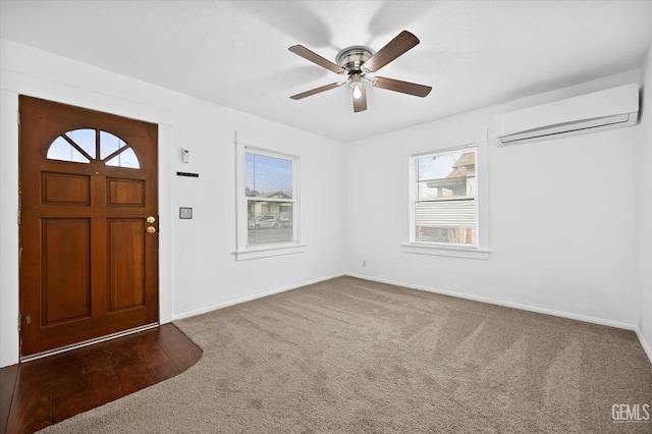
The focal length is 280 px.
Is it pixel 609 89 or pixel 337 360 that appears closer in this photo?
pixel 337 360

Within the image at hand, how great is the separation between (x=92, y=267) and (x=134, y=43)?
202 cm

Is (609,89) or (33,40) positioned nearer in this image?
(33,40)

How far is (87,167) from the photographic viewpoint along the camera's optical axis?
2553mm

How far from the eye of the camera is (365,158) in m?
5.01

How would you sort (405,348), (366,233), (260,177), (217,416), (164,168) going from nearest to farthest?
(217,416)
(405,348)
(164,168)
(260,177)
(366,233)

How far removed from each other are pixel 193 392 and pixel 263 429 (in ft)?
2.04

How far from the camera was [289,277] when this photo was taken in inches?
171

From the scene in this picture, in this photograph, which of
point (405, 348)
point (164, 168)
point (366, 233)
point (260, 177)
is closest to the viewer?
point (405, 348)

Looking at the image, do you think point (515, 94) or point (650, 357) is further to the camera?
point (515, 94)

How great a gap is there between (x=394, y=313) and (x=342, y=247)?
7.00 ft

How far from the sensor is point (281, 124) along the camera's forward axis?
422 centimetres

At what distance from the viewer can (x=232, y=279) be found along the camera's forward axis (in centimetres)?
363

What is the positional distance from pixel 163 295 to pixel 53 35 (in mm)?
2453

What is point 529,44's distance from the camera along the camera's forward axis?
7.42ft

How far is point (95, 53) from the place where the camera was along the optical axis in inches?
93.9

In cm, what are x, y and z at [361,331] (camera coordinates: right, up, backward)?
(35, -115, -278)

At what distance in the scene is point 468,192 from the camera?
388 cm

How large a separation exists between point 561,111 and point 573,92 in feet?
1.37

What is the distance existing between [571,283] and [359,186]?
3207 mm

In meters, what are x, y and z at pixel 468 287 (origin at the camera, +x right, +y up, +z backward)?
(1.96, -0.98, -3.81)

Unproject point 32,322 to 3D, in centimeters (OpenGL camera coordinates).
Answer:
(-244, -87, -229)

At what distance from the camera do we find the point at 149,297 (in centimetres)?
294
